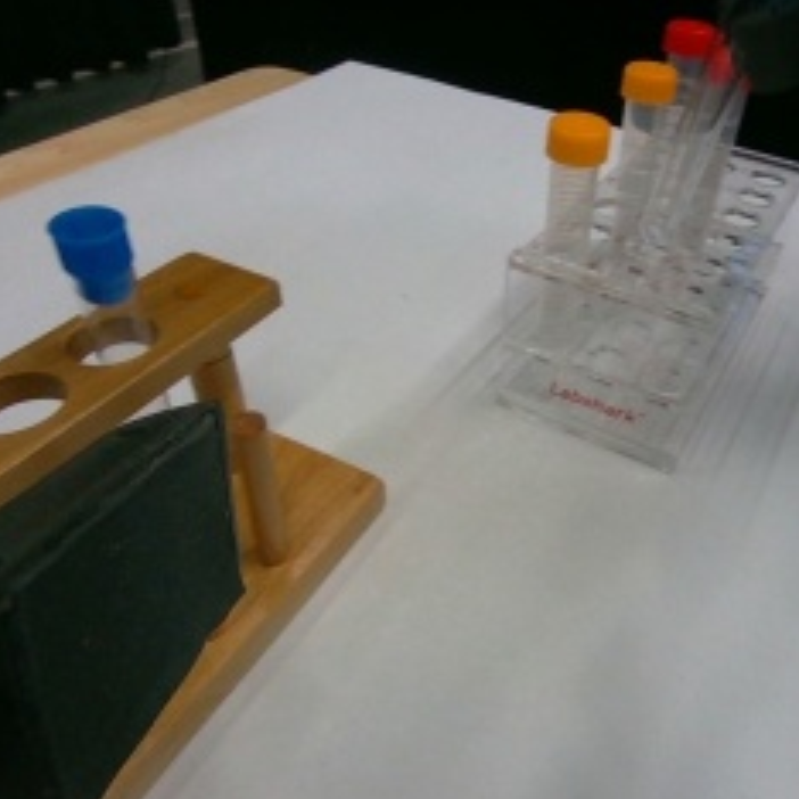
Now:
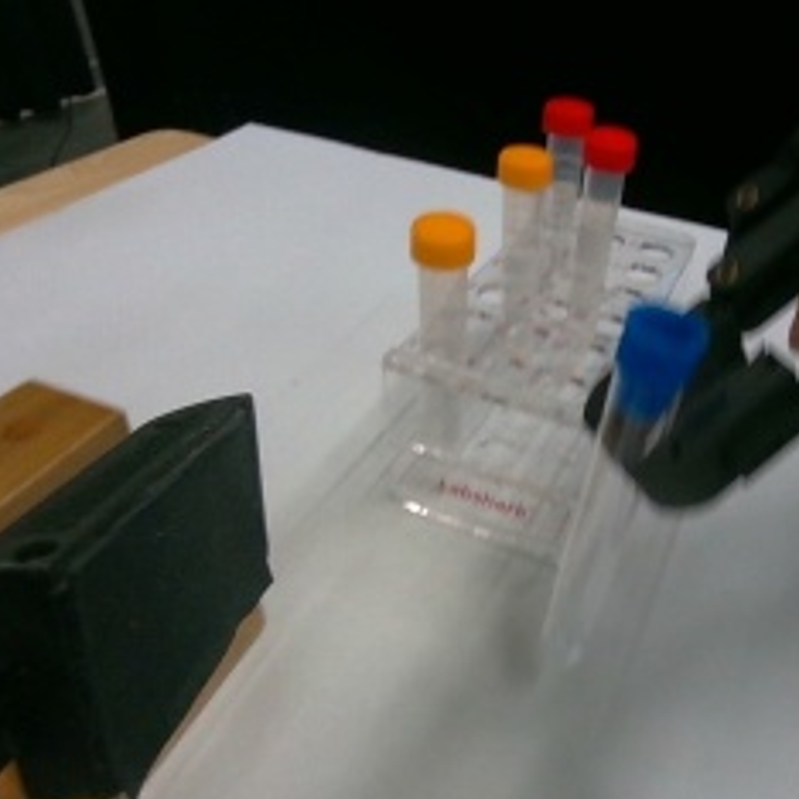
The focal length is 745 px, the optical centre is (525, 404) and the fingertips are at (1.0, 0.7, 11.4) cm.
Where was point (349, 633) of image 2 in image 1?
[459, 522]
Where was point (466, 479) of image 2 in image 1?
[576, 384]
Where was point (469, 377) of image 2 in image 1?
[592, 277]
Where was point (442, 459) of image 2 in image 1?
[554, 363]
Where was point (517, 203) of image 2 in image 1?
[639, 117]
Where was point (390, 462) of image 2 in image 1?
[503, 365]
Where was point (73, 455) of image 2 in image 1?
[231, 320]
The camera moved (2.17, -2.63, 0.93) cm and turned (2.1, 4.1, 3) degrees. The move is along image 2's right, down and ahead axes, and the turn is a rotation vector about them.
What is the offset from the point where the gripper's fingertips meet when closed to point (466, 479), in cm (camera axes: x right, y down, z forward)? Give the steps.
In image 1: (576, 384)
Lens distortion: small
Without the rotation = (576, 384) rotated by (-2.1, -4.1, -3) degrees = (522, 410)
Disparity in y = 410 - 479 = -69 px
Pixels from centre = 410 - 404 = 6 px
Depth = (focal length · move down - pixels from centre · move ahead) / disparity = (745 · (-2.63) - 6 · 0.93) / (-69) = (-1959.35 - 5.58) / (-69) = -1964.93 / (-69) = 28.5 cm
Right of the camera = (x - centre x) · depth / focal length = (466 - 525) · 28.5 / 745 = -2.3 cm
Down from the camera = (y - centre y) · depth / focal length = (479 - 404) · 28.5 / 745 = 2.9 cm
From the fingertips = (right, down, depth) - fingertips = (-2.3, 2.9, 28.5) - (1.0, 0.7, 11.4) = (-3.3, 2.2, 17.1) cm
If I closed now, would that point be between the fingertips? no
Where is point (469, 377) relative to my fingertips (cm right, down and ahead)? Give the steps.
In image 1: (592, 277)
Lens distortion: small
Without the rotation = (592, 277) rotated by (-2.1, -4.1, -3) degrees = (532, 303)
Disparity in y = 303 - 377 = -74 px
Pixels from centre = 303 - 404 = -101 px
Depth = (focal length · move down - pixels from centre · move ahead) / disparity = (745 · (-2.63) - (-101) · 0.93) / (-74) = (-1959.35 - (-93.93)) / (-74) = -1865.42 / (-74) = 25.2 cm
Right of the camera = (x - centre x) · depth / focal length = (469 - 525) · 25.2 / 745 = -1.9 cm
Down from the camera = (y - centre y) · depth / focal length = (377 - 404) · 25.2 / 745 = -0.9 cm
From the fingertips = (right, down, depth) - fingertips = (-1.9, -0.9, 25.2) - (1.0, 0.7, 11.4) = (-2.9, -1.6, 13.8) cm
If I closed now, would that point be between the fingertips? no
